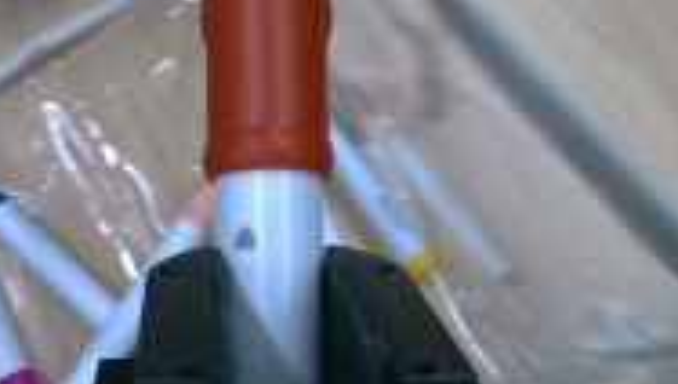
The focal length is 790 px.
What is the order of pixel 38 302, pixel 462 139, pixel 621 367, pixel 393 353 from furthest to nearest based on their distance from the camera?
pixel 462 139
pixel 621 367
pixel 38 302
pixel 393 353

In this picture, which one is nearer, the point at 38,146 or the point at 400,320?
the point at 400,320

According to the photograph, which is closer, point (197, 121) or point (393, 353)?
point (393, 353)

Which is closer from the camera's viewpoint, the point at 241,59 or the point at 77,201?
the point at 241,59

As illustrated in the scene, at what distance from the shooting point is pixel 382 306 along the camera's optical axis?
0.094m

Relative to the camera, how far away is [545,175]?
1.144 feet

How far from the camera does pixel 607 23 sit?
0.374m

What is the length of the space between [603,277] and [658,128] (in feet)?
0.231

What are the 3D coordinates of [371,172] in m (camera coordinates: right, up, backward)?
(0.012, 0.008, -0.326)

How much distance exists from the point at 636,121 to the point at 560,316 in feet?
0.303

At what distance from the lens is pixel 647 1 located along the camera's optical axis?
0.380 meters

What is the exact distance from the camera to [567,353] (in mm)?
326

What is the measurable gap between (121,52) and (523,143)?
0.581 feet

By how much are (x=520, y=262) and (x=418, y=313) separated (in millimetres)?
251

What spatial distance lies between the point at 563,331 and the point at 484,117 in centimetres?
9.5

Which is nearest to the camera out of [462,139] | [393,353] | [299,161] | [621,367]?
[393,353]

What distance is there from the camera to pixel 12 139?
32.3 cm

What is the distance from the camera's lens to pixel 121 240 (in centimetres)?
31.6

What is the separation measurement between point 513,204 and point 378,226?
6.1 cm

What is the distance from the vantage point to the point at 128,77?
0.339 meters

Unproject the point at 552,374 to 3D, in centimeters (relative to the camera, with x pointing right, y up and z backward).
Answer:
(8.2, -7.2, -32.2)

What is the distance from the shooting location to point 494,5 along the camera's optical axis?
0.371 meters

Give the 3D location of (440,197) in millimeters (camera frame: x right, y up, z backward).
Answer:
(41, -3, -340)
